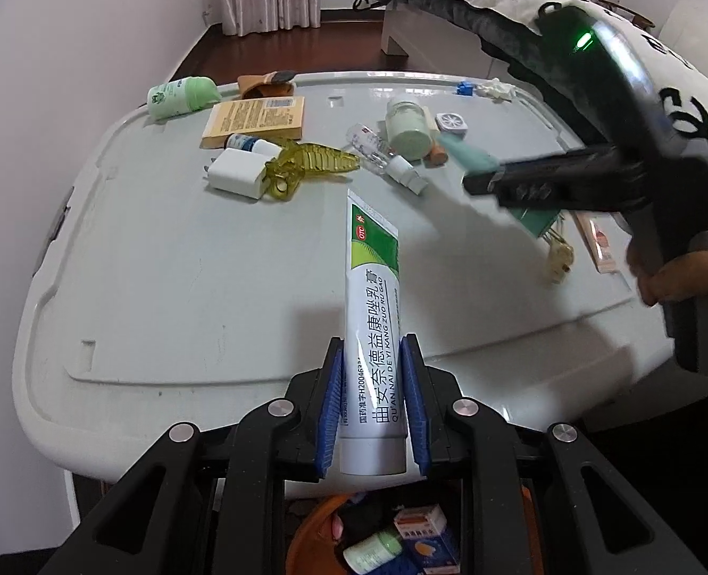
1. From this vantage point, how far off is the grey lid table at (171, 275)? Answer not visible if you can't see it.
22.0 cm.
2. Where in the image do you see the yellow-green clip, and how far from the camera (in cm)? Answer not visible if you can't see it.
(309, 166), 26.8 cm
3. Give me the depth of the spot at pixel (314, 263).
23.0 cm.
